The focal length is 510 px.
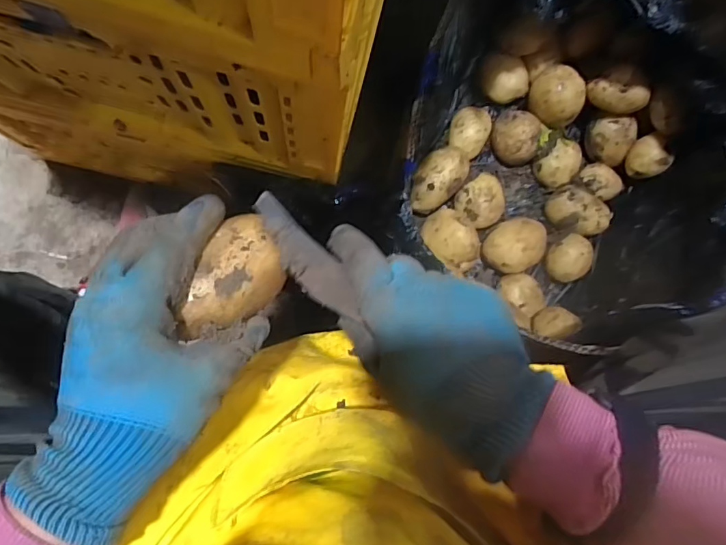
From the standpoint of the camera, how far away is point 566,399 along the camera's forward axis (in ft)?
0.83

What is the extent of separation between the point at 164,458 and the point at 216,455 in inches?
3.48

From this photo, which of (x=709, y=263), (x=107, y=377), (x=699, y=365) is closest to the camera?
(x=107, y=377)

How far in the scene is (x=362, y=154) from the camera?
0.72 m

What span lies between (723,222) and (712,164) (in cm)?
7.8

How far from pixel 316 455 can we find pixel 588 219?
0.57 meters

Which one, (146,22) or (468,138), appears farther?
(468,138)

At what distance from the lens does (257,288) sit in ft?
0.95

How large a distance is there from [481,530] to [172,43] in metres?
0.33

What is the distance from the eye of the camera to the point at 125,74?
0.38 metres

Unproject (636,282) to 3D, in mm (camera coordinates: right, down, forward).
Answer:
(351, 13, 655)

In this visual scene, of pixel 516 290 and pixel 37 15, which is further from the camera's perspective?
pixel 516 290

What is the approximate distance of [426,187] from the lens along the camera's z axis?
0.69 meters

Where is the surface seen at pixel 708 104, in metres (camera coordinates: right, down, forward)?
(0.405, -0.196, 0.600)

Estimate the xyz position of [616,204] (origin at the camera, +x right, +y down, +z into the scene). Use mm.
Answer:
(402, -108, 811)

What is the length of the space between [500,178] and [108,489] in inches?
26.10

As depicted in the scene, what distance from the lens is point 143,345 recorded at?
0.23m

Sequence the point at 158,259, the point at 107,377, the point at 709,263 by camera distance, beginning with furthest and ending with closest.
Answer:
1. the point at 709,263
2. the point at 158,259
3. the point at 107,377

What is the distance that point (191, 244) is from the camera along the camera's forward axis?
0.874ft

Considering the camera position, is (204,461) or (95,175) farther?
(95,175)

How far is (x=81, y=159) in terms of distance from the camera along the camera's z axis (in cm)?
64.8

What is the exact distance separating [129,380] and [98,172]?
0.55 m

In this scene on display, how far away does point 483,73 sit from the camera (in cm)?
74.0
